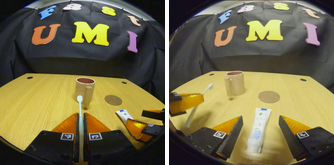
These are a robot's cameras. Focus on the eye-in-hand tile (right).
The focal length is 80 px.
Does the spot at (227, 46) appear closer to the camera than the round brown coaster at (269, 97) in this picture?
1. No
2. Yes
1. No
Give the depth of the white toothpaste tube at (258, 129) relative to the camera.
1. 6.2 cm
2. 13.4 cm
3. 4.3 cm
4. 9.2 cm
2. 13.4 cm
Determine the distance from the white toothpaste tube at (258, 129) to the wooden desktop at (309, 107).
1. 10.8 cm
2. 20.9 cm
2. 20.9 cm
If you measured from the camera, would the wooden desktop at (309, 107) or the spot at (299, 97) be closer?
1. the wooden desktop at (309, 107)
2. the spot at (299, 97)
1. the wooden desktop at (309, 107)
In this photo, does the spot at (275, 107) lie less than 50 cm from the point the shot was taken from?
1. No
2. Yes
2. Yes
